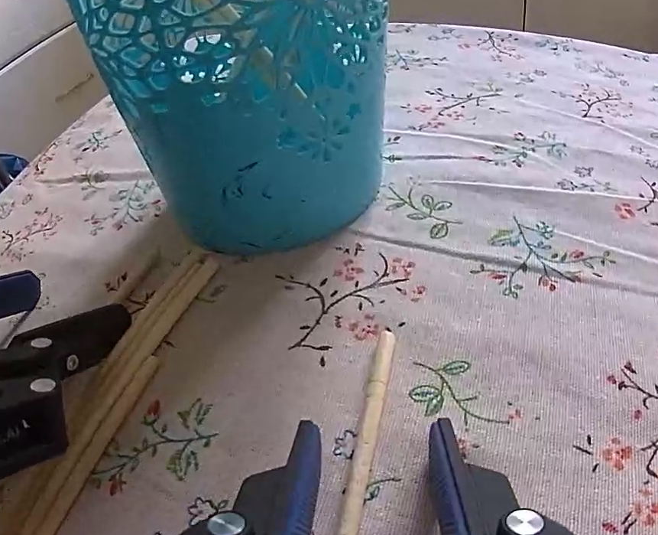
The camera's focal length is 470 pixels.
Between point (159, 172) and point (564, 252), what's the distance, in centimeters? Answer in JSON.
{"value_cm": 16.4}
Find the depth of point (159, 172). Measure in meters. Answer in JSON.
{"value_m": 0.178}
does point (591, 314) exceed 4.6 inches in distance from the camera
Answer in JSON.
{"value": true}
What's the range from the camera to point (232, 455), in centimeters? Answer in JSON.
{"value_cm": 13.3}
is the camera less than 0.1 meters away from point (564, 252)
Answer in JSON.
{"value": false}
